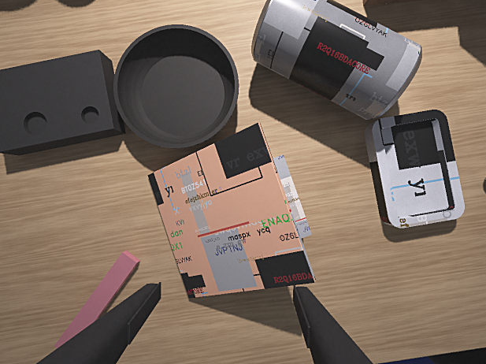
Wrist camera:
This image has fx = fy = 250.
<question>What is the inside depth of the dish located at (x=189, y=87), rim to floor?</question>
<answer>About 2.1 cm</answer>
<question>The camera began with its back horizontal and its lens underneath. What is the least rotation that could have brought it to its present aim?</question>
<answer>About 2 deg</answer>
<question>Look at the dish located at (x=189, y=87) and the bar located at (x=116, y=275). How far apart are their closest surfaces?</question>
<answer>About 10.5 cm</answer>
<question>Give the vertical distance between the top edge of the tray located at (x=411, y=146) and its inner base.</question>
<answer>About 0.8 cm</answer>
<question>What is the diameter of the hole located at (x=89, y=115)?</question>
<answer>About 1.6 cm</answer>
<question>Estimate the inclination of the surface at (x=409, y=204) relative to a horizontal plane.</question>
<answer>About 0 deg</answer>
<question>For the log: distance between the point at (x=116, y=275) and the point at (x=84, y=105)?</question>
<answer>About 15.6 cm</answer>
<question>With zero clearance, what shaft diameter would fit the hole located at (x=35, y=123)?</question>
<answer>About 2.1 cm</answer>
